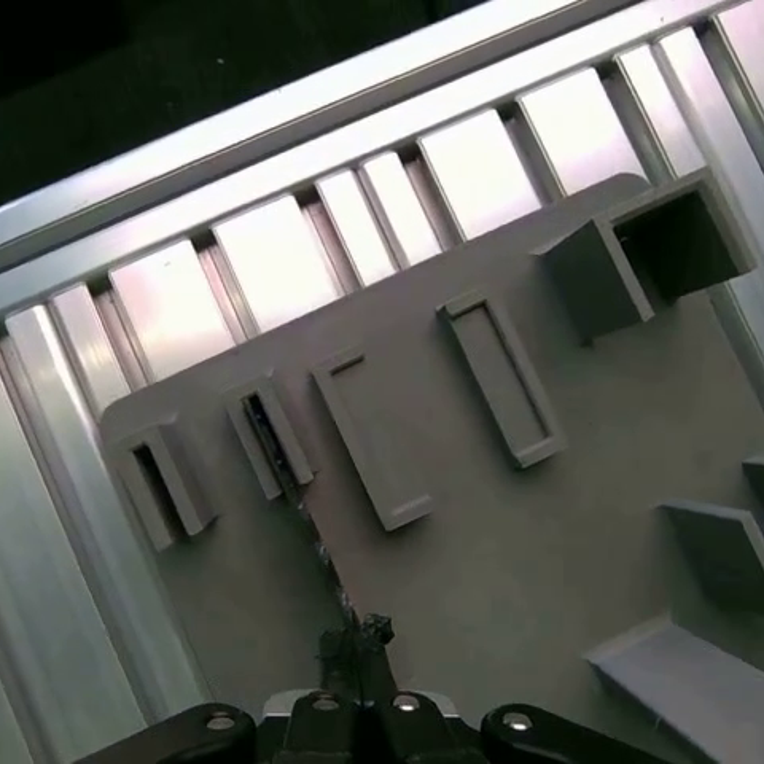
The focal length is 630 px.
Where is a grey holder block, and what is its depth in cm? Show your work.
Location: (479, 325)
Edges: (465, 296), (545, 457)
Size in pixels = sqrt((545 - 465)^2 + (457 - 296)^2) = 180 px
Real size ≈ 5.7 cm
Depth = focal length * real size / size in pixels = 630 * 5.7 / 180 = 19.9 cm
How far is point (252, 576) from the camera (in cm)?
20.9
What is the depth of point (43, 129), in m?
1.025
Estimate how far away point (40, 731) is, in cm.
21.0
